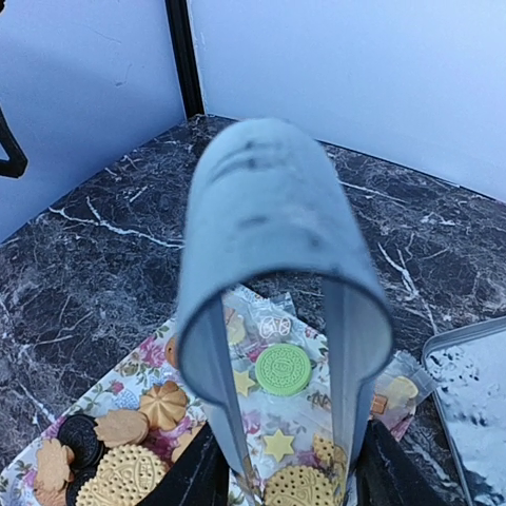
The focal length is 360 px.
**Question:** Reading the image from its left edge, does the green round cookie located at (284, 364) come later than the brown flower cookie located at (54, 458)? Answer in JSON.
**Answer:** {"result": "yes"}

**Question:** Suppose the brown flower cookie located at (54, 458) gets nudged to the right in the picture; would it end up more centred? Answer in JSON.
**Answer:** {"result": "yes"}

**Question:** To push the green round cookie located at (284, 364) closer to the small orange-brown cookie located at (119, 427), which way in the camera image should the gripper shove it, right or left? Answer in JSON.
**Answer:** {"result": "left"}

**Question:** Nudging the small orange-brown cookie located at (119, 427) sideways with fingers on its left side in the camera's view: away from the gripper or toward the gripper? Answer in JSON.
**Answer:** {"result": "toward the gripper"}

